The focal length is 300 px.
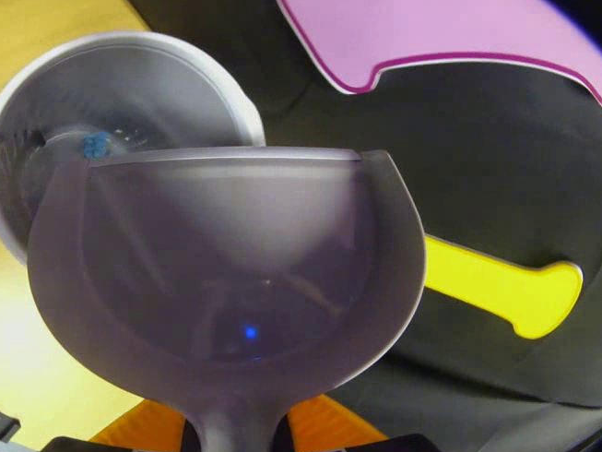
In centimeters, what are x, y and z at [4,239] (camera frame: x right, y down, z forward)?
(-17.3, 0.4, 10.8)

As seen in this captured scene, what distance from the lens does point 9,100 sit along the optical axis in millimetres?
89

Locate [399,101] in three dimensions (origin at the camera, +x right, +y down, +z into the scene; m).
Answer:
(0.094, -0.125, 0.233)

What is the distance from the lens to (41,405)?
0.239m

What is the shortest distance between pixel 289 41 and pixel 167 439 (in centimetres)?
33.3

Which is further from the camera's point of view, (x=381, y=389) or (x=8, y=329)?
(x=381, y=389)

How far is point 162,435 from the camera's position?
0.068m

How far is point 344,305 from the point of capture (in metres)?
0.158

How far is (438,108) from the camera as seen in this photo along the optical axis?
215 mm

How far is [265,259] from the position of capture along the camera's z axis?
0.537ft

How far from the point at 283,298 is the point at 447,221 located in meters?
0.229

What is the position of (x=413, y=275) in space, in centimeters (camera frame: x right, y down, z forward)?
(5.7, 2.6, 13.8)

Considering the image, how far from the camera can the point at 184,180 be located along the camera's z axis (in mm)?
159

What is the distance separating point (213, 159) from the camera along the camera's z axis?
0.533 ft

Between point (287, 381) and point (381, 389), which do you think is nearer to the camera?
point (287, 381)

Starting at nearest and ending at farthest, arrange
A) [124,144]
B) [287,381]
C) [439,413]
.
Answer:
[287,381] → [124,144] → [439,413]

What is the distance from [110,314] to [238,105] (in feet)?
0.638

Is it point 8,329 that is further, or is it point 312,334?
point 8,329

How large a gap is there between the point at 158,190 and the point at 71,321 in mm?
96

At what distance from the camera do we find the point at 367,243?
0.173 m

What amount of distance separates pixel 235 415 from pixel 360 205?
144 mm

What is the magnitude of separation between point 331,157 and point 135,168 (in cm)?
12.0

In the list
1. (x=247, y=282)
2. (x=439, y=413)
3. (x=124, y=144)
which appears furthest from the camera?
(x=439, y=413)
